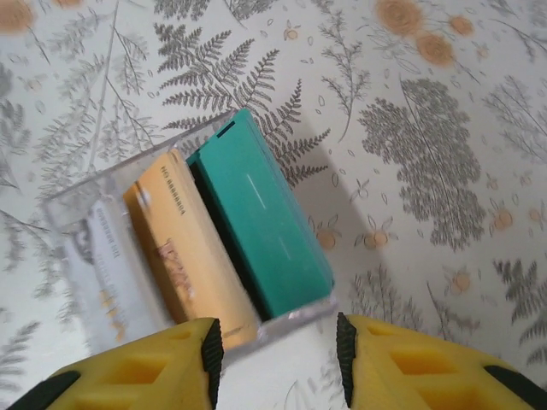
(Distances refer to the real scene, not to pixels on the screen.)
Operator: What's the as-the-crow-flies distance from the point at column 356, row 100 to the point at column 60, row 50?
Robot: Roughly 20.7 cm
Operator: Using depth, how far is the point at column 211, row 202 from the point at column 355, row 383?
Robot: Roughly 10.8 cm
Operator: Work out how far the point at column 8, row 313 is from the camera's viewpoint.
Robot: Roughly 17.8 cm
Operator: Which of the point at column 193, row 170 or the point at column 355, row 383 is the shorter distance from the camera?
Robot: The point at column 355, row 383
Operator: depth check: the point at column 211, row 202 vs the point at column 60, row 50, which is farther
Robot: The point at column 60, row 50
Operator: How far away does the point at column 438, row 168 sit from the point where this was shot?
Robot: Roughly 23.7 cm
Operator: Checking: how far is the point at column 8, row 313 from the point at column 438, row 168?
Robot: Roughly 28.0 cm
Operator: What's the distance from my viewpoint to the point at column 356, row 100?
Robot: Roughly 24.3 cm
